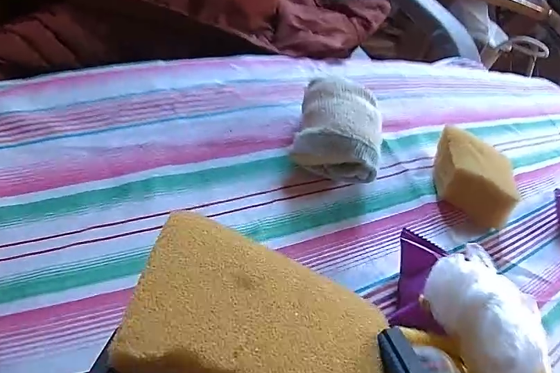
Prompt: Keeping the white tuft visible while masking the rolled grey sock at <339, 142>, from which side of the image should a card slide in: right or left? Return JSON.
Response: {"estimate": "left"}

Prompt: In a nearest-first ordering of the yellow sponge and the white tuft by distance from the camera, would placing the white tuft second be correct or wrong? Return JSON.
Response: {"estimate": "correct"}

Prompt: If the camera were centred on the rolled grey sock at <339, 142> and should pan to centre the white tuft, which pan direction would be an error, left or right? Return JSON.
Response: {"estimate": "left"}

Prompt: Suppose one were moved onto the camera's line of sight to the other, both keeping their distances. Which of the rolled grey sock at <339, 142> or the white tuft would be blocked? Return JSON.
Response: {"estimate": "the rolled grey sock"}

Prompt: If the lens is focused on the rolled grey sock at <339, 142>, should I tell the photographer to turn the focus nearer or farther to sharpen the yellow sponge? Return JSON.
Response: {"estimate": "nearer"}

